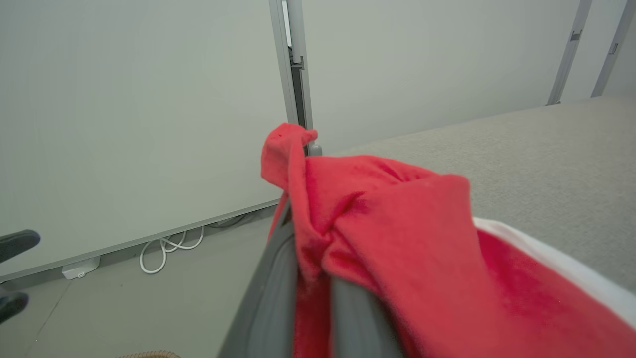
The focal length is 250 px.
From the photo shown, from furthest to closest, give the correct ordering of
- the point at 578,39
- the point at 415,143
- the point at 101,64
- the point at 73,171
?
the point at 578,39 > the point at 73,171 > the point at 101,64 > the point at 415,143

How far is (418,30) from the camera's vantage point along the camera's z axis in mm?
699

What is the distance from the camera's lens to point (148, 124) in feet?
1.939

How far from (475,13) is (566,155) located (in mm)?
629

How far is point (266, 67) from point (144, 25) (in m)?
0.270

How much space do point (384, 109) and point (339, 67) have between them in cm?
21.4

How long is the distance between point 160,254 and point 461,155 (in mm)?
865

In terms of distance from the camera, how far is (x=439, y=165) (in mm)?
352

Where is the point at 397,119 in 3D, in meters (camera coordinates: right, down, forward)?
(0.277, -0.199, 0.828)

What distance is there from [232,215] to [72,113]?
0.471 meters

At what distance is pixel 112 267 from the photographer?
73.5cm

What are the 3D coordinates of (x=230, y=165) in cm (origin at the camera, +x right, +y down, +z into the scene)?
(-25.2, -3.5, 71.1)

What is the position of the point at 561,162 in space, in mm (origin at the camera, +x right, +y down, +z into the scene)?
(340, -21, 323)

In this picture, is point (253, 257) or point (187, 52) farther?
point (253, 257)

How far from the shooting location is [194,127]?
63.1 centimetres

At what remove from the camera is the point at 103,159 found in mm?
592

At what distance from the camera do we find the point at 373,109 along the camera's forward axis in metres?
0.781

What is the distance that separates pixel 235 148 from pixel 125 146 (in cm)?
26.5

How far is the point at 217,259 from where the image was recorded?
0.729m

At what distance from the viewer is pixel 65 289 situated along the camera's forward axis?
0.676 metres

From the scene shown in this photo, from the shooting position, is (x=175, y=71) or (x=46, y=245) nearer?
(x=175, y=71)

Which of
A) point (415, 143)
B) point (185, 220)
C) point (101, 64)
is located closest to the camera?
point (415, 143)
